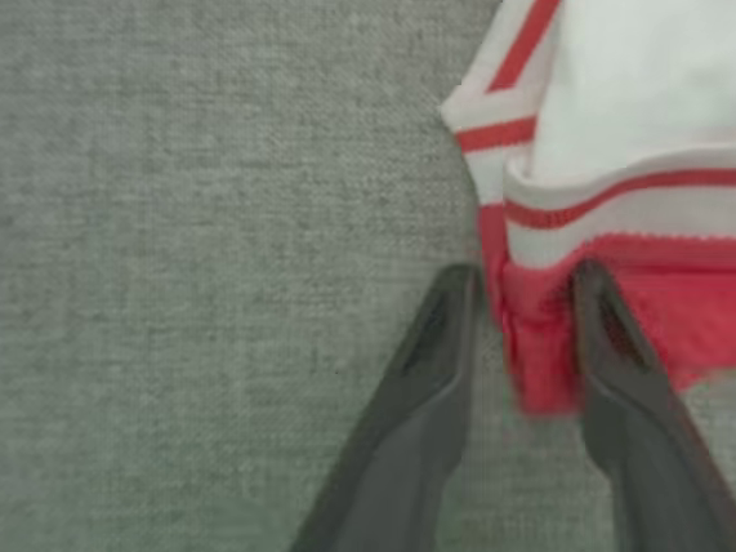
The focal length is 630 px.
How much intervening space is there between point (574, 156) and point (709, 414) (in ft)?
0.146

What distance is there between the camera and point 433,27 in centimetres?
9.3

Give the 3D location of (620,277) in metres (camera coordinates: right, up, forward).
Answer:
(0.038, 0.000, 0.090)

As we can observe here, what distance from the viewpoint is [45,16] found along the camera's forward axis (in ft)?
0.330

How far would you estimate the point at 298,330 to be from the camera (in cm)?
9.5

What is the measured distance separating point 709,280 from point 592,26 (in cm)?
4.2

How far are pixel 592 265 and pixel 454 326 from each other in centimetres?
2.2

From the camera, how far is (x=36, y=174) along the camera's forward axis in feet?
0.327

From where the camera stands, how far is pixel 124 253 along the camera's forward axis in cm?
9.8

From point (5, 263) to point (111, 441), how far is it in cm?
2.9

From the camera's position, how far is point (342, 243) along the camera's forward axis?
94 mm

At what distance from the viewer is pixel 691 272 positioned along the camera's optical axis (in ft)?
0.291

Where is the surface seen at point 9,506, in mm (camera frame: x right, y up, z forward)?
(-49, -32, 99)

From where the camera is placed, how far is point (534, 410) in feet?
0.298

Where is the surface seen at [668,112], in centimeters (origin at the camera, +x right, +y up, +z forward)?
(4.4, 2.4, 8.5)

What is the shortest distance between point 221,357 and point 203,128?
0.033 m

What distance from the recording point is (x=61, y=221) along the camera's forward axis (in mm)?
99
